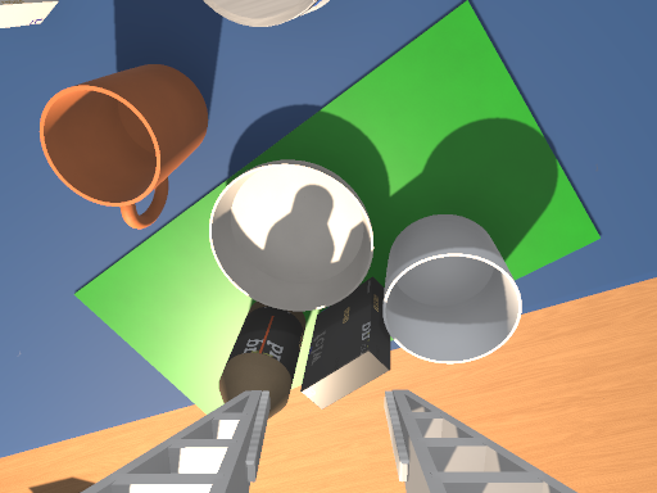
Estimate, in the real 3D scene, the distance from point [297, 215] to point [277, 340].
104 millimeters

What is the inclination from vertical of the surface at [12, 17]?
0 degrees

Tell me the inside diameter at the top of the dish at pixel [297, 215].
126 millimeters

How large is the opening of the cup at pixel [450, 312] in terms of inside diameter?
92 millimeters

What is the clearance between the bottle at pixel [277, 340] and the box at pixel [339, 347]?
12 millimeters

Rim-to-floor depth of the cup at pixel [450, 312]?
66 millimeters

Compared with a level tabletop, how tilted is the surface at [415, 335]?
87 degrees

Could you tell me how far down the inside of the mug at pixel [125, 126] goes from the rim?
88 millimeters

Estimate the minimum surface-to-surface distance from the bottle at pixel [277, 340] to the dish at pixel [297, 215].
11 millimeters

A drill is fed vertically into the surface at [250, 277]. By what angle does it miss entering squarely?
74 degrees

